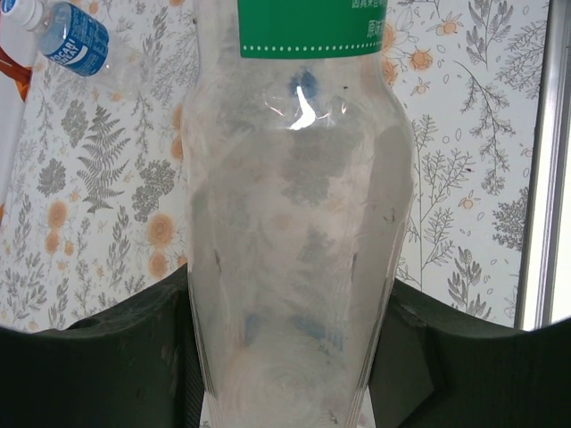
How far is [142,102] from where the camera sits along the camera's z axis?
0.471 metres

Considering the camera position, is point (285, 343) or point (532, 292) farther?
point (532, 292)

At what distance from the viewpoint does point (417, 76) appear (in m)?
0.337

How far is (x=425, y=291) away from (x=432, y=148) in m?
0.132

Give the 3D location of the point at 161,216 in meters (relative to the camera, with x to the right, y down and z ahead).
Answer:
(-0.150, 0.002, 0.435)

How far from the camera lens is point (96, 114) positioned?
1.648ft

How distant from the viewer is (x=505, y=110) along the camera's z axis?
12.01 inches

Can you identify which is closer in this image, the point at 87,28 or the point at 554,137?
the point at 554,137

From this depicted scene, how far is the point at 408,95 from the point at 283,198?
1.020 feet

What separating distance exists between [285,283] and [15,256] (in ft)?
2.011

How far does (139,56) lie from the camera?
473mm

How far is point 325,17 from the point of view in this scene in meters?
0.068

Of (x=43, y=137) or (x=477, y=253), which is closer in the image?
(x=477, y=253)

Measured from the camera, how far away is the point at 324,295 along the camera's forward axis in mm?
84

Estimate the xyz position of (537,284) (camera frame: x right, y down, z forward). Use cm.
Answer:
(20.8, 5.7, 28.2)

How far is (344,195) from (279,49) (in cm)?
3.3

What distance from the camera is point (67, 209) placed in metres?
0.501
